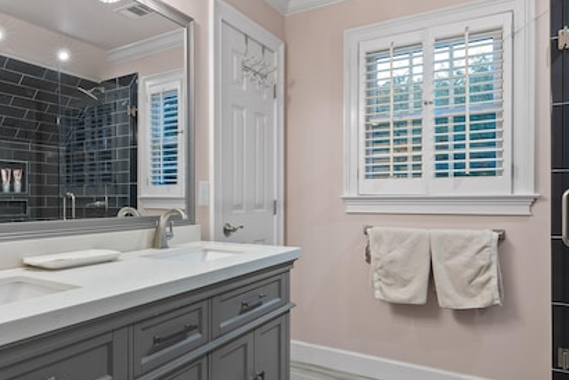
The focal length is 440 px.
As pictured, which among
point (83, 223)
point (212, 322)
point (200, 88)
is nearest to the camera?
point (212, 322)

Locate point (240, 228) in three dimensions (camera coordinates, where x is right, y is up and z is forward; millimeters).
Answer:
(-261, -220, 2536)

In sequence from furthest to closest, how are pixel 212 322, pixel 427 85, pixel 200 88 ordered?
pixel 427 85 > pixel 200 88 > pixel 212 322

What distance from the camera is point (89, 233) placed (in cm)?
163

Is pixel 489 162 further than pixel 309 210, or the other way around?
pixel 309 210

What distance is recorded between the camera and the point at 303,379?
2.72 meters

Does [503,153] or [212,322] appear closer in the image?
[212,322]

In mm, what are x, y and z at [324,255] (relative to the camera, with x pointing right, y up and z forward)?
(256, -437, 2966)

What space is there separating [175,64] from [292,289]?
1.71 meters

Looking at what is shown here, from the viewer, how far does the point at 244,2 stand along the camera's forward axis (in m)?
2.65

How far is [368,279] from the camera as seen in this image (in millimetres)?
2820

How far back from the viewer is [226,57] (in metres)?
2.43

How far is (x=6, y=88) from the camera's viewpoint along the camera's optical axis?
1368mm

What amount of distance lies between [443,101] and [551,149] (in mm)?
581

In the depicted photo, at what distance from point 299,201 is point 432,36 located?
1268 mm

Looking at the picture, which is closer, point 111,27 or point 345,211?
point 111,27

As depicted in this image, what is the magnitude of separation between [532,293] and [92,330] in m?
2.31

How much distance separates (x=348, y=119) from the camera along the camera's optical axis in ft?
9.47

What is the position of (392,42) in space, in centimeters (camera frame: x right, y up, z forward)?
(64, 88, 278)

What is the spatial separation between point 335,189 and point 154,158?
134cm

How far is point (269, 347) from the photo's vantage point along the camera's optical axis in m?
1.70

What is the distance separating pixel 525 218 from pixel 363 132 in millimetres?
998

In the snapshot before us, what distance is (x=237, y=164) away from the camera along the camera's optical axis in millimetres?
2541
